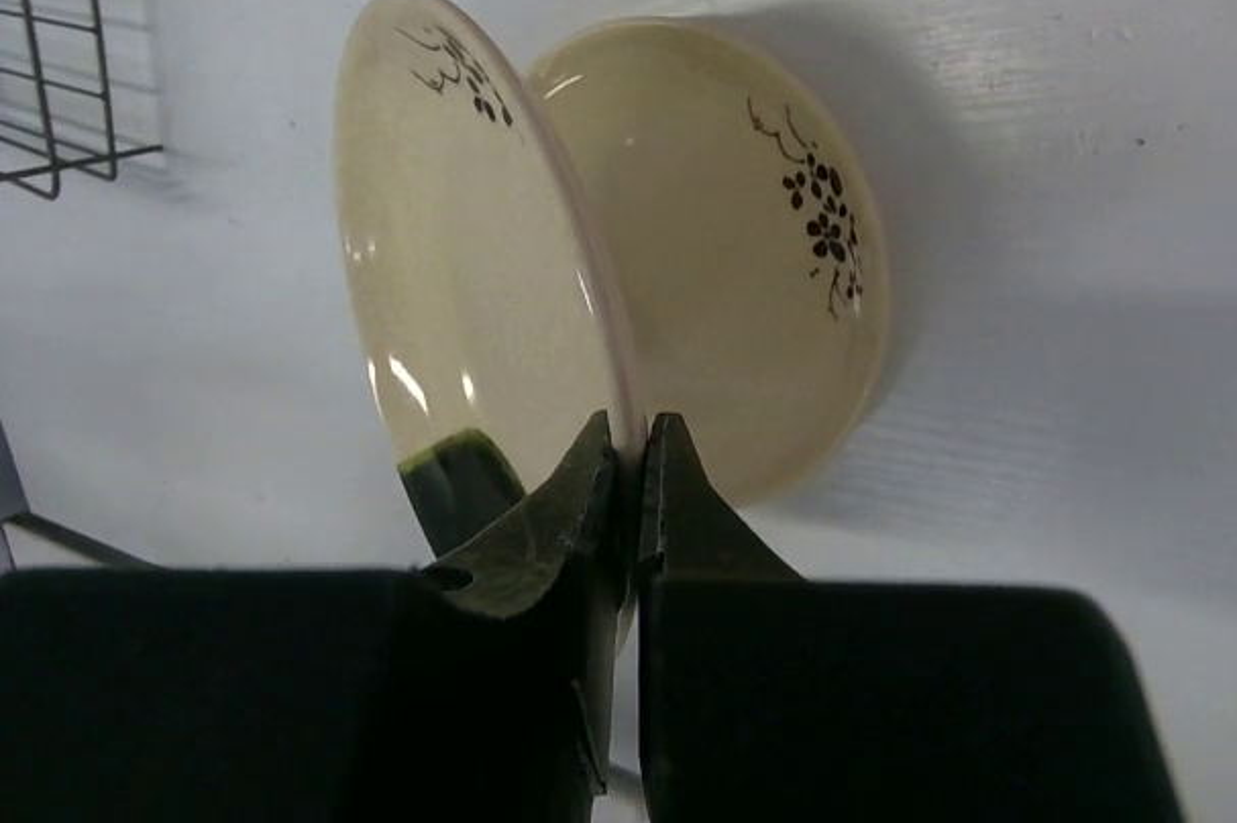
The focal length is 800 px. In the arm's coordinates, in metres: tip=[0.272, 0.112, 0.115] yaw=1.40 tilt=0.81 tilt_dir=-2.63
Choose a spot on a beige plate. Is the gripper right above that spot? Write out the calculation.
Beige plate: pixel (722, 180)
Where the gripper would land: (840, 320)
Error right in the image ≈ -0.041 m
Error up in the image ≈ 0.037 m
Image right, in the arm's axes = (cos(yaw), sin(yaw)) = (cos(1.40), sin(1.40)) = (0.170, 0.985)
Image up, in the arm's axes = (-sin(yaw), cos(yaw)) = (-0.985, 0.170)
Move = error right · image right + error up · image up = -0.041 · (0.170, 0.985) + 0.037 · (-0.985, 0.170) = (-0.043, -0.034) m
Goal = tip + move = (0.272, 0.112) + (-0.043, -0.034) = (0.229, 0.078) m
Length of the move = √((-0.043)² + (-0.034)²) = 0.055 m
Lined up (within 0.02 m)? 0.055 ≥ 0.02, so no
